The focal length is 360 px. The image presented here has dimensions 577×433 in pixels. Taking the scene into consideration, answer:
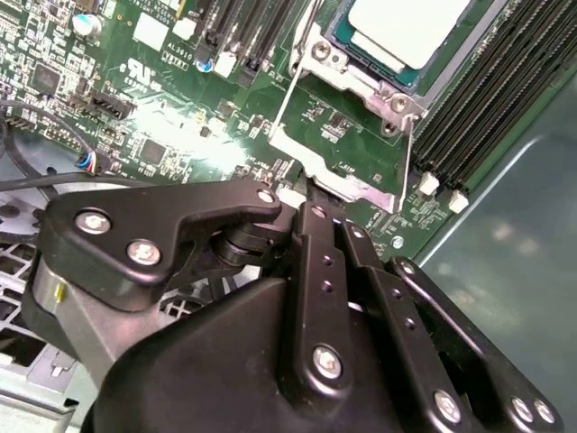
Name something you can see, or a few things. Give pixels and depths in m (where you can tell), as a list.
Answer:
- green board [162,108]: 0.179 m
- chip [407,27]: 0.157 m
- cover [329,176]
- socket [361,79]: 0.169 m

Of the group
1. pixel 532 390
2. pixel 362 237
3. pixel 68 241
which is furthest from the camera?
pixel 362 237

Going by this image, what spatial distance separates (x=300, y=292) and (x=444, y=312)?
52 mm

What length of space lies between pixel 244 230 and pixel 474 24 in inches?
5.77

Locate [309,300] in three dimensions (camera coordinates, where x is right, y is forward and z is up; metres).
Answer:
(0.005, 0.075, -0.018)

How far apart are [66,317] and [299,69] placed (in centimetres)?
13.8

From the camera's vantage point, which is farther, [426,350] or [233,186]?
[233,186]

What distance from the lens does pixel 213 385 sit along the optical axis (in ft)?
0.186

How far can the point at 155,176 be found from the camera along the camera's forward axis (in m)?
0.194

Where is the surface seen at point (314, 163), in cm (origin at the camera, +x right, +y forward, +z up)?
(1.3, 17.2, 2.4)

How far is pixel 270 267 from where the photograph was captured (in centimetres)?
11.6

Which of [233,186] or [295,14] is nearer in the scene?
[233,186]

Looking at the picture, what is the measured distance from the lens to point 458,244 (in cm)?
19.6

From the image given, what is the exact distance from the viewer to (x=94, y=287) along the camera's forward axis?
0.067m

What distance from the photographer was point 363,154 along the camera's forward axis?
0.627 feet

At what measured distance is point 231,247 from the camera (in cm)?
10.8

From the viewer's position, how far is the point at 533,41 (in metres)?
0.167

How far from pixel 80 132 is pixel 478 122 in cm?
20.4
